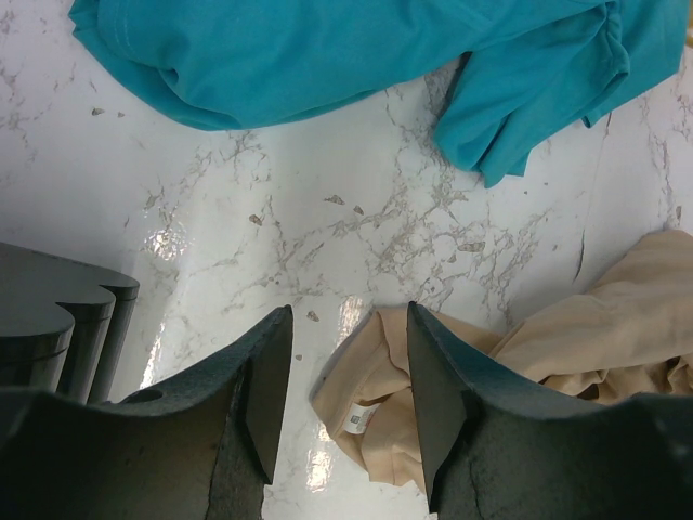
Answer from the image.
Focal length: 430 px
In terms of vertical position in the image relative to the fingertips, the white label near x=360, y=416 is further down.
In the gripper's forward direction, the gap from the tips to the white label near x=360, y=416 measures 3 cm.
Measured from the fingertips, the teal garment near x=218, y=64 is 19 cm away.
